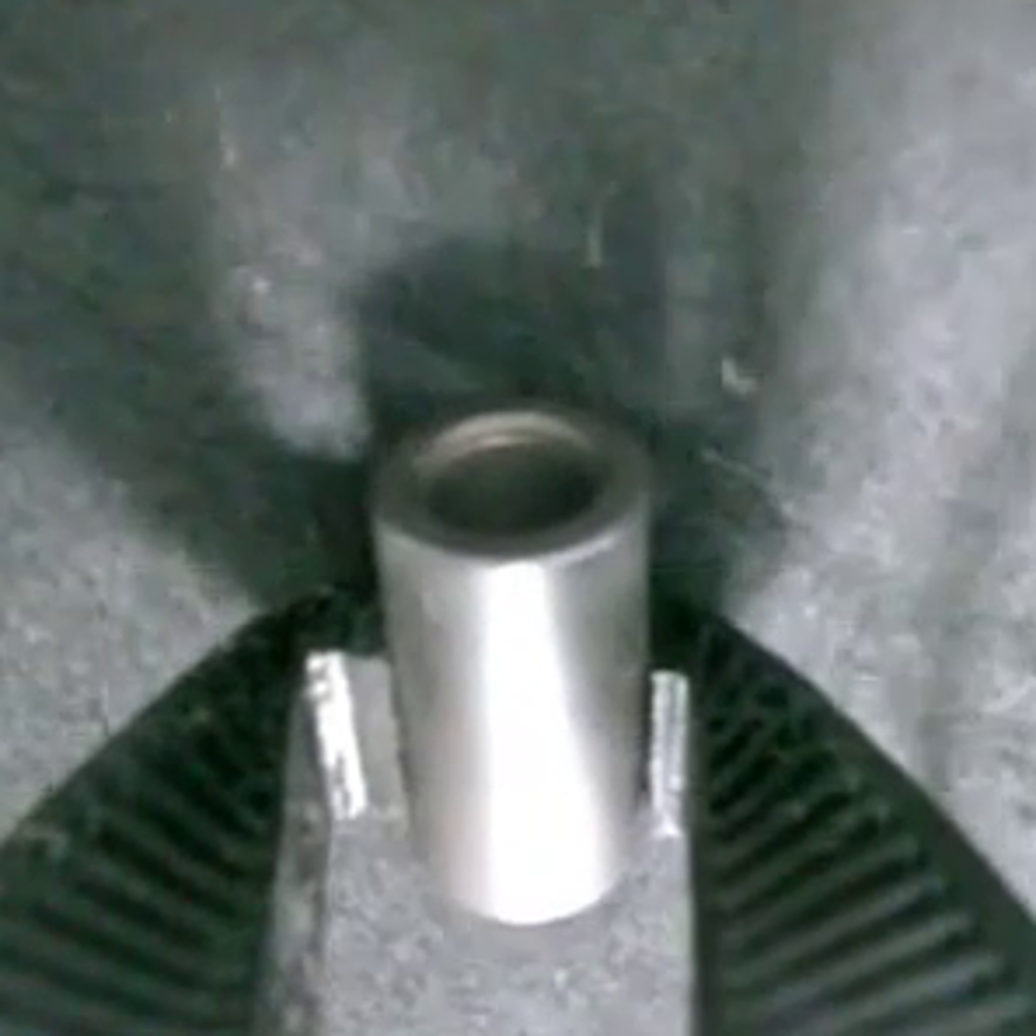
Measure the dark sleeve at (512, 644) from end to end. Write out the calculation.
True size ≈ 4.1 cm
Edges: (512, 409), (512, 922)
Size in pixels = 922 - 409 = 513 px
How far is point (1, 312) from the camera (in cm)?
12.4
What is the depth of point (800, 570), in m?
0.133
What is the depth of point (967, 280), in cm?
11.6
